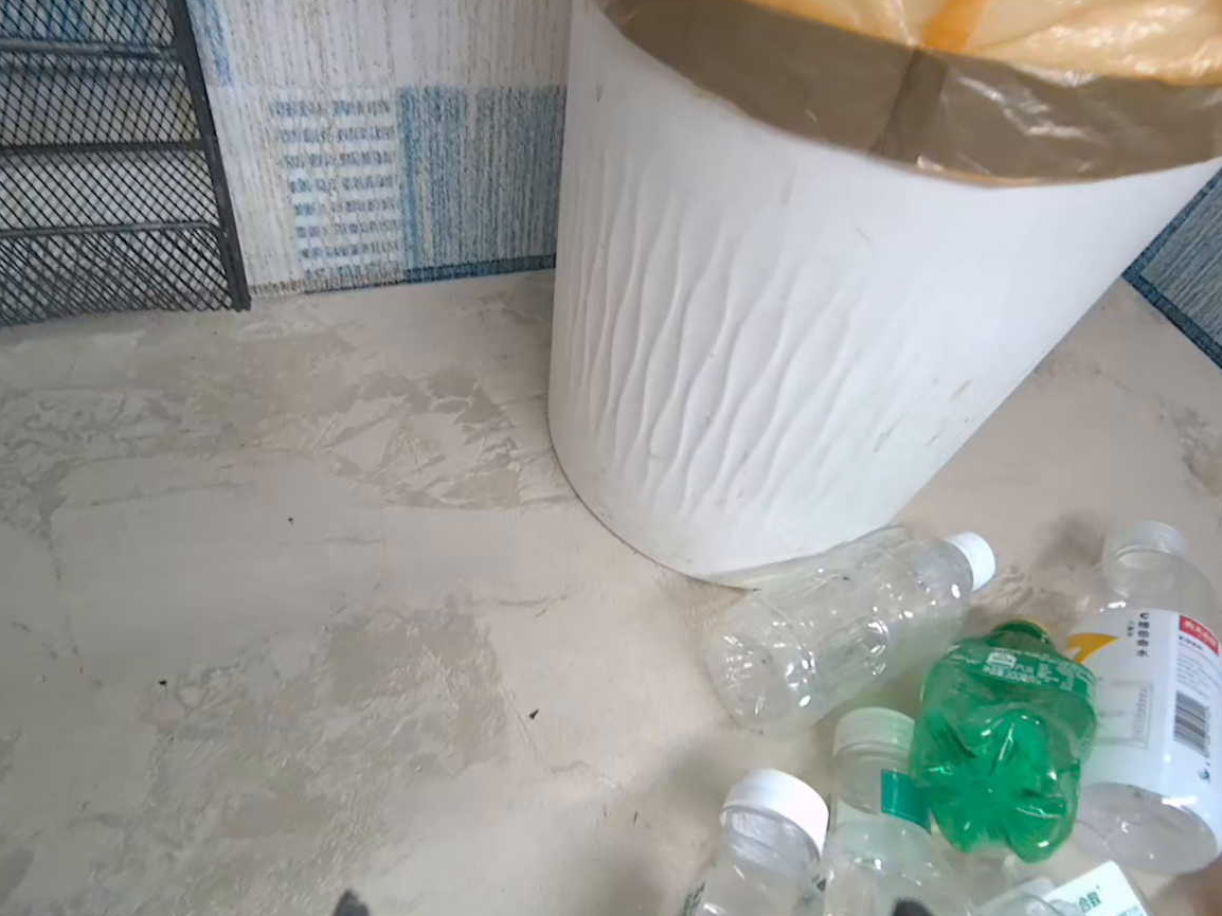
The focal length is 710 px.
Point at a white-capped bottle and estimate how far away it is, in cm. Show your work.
Location: (1145, 638)
Edge pixels: (1137, 526), (1160, 871)
Apparent size = sqrt((1160 - 1137)^2 + (871 - 526)^2) = 346 px
Actual size: about 17.9 cm
Depth = focal length * actual size / apparent size = 710 * 17.9 / 346 = 36.7 cm
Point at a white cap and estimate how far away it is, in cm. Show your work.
Location: (770, 792)
Edge pixels: (738, 782), (827, 824)
Apparent size = sqrt((827 - 738)^2 + (824 - 782)^2) = 98 px
Actual size: about 3.6 cm
Depth = focal length * actual size / apparent size = 710 * 3.6 / 98 = 26.1 cm
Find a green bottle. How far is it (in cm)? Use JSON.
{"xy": [1003, 730], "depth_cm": 26.5}
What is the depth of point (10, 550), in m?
0.320
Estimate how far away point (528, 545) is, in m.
0.375
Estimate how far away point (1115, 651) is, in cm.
34.7
